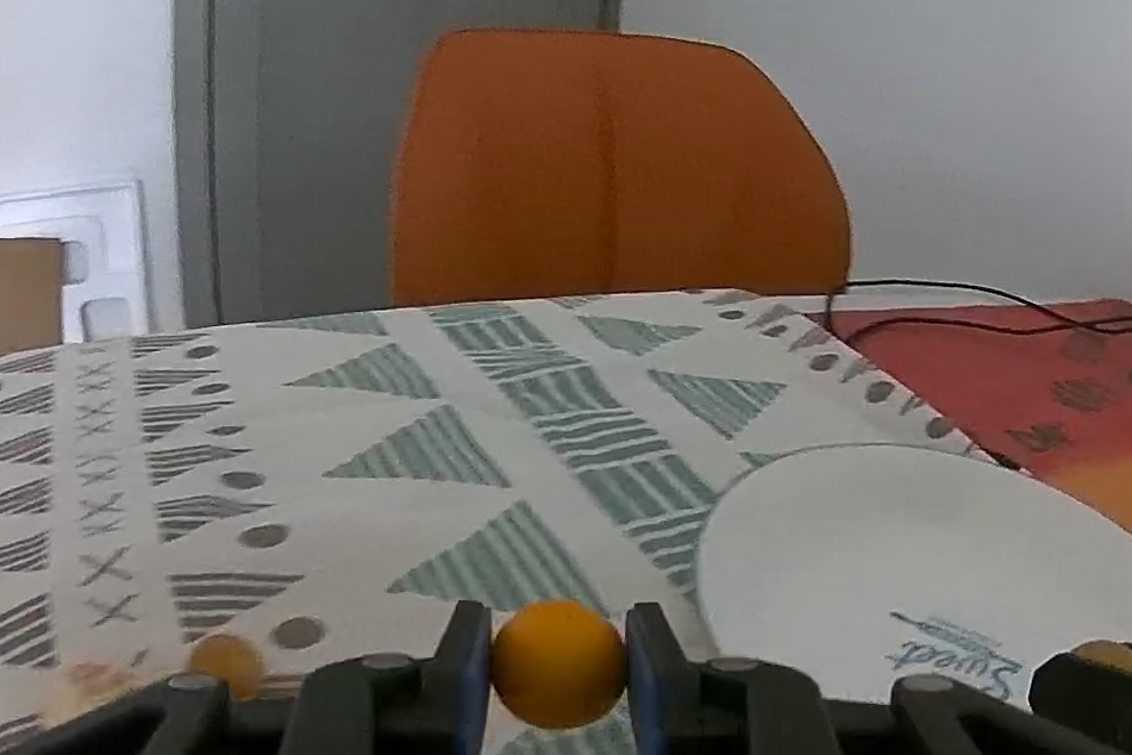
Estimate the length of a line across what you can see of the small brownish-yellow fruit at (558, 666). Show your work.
True size ≈ 2.0 cm
Edge pixels: (558, 600), (558, 728)
Size in pixels = 728 - 600 = 128 px
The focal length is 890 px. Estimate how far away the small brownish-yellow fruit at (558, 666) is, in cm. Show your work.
Distance from the camera = focal length · true size / size in pixels = 890 · 2.0 / 128 = 13.9 cm
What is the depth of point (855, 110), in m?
1.171
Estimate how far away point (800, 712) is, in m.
0.090
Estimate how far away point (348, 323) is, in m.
0.521
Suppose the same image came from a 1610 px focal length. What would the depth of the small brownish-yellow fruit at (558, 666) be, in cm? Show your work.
Distance from the camera = focal length · true size / size in pixels = 1610 · 2.0 / 128 = 25.2 cm
